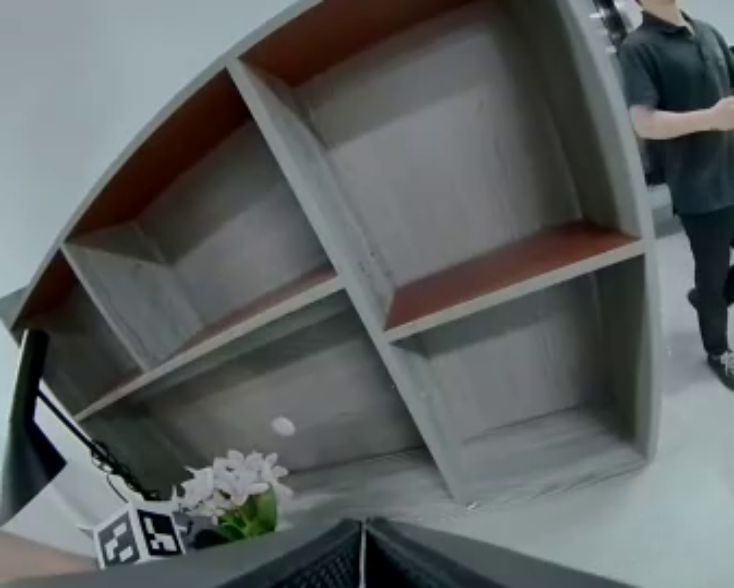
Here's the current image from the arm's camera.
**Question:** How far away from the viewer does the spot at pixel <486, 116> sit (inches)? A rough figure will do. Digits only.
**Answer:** 13

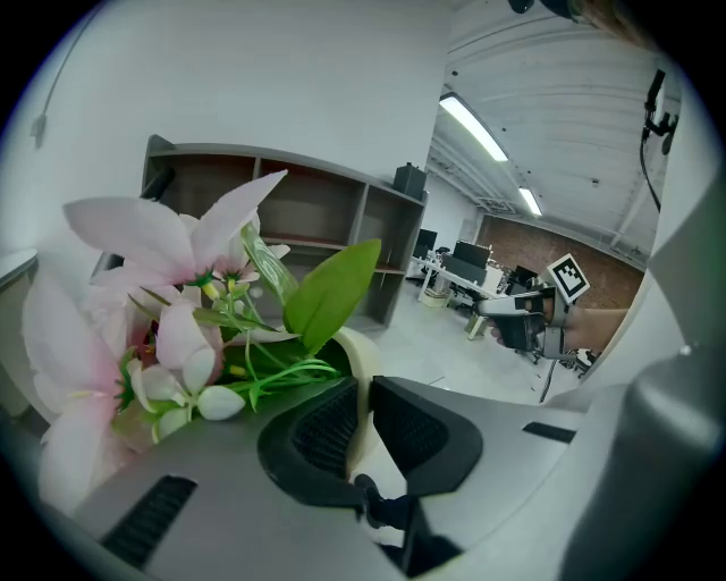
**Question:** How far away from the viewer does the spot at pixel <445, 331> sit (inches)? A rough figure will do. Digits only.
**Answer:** 89

